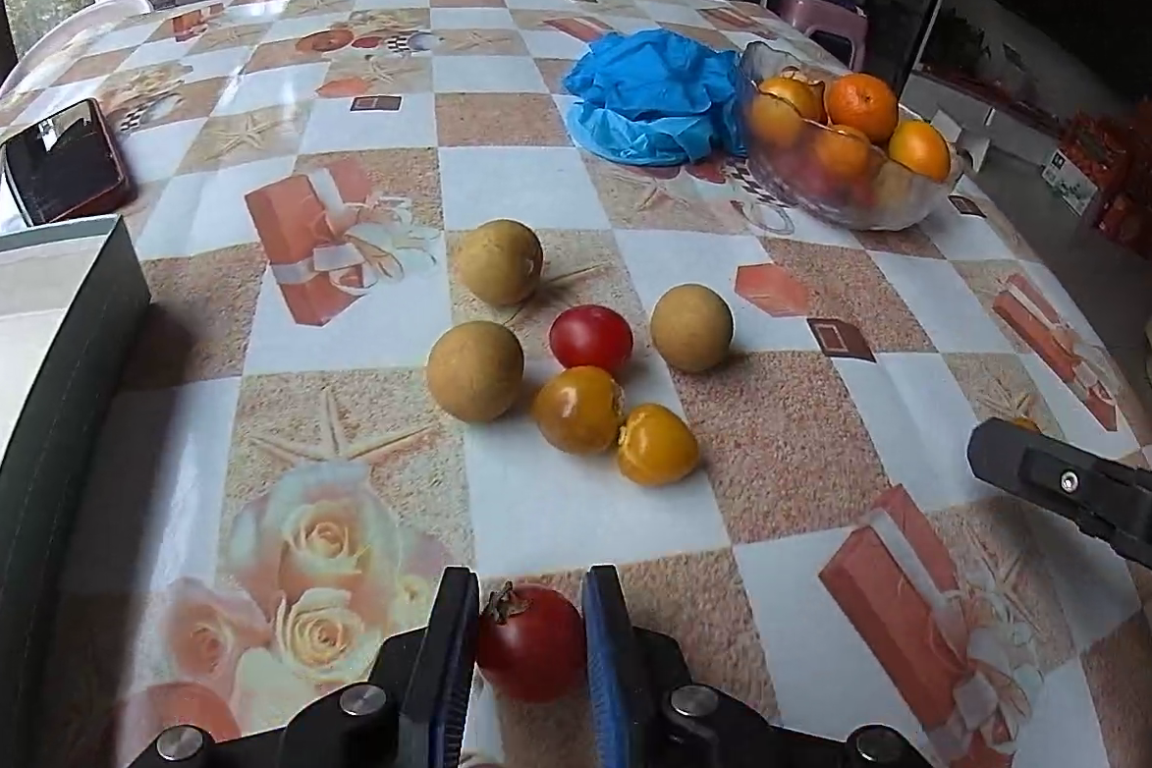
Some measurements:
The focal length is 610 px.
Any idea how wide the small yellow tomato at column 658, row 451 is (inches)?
0.8
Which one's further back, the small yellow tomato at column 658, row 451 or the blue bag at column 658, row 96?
blue bag
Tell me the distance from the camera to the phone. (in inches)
8.6
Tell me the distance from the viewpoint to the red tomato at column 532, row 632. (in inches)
4.4
